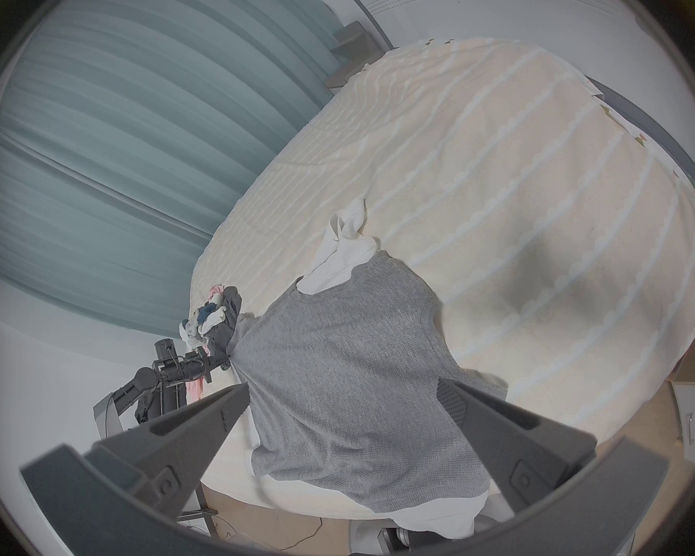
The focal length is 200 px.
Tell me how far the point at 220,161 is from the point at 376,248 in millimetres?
1355

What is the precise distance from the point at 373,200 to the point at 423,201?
11.1cm

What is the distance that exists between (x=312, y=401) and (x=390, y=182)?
1.518ft

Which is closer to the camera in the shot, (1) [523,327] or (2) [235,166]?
(1) [523,327]

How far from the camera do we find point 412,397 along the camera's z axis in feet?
0.803

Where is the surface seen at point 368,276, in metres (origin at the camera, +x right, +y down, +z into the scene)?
(0.035, -0.002, 0.337)

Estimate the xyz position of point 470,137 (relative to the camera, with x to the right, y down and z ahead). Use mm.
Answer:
(218, -248, 279)

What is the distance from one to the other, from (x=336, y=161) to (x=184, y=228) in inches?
54.16

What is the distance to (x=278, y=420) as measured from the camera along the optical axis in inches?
14.68

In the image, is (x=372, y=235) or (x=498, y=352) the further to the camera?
(x=372, y=235)

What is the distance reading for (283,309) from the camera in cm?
46.7

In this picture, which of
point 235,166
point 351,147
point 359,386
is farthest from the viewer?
point 235,166

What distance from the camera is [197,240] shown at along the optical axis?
4.468 ft

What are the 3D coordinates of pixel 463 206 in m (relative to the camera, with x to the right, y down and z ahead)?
(0.190, -0.118, 0.295)

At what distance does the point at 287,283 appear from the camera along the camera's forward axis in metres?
0.516

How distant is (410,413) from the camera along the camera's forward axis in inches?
9.32

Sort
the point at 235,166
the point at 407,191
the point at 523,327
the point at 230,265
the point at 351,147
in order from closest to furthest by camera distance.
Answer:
the point at 523,327 → the point at 407,191 → the point at 351,147 → the point at 230,265 → the point at 235,166

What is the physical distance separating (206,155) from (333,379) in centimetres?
148.1

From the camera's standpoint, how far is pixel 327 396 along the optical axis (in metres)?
0.323

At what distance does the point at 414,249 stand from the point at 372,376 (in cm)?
21.6

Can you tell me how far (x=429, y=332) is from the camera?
10.46 inches

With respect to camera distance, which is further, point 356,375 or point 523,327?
point 356,375

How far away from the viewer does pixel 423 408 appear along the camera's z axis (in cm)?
23.0
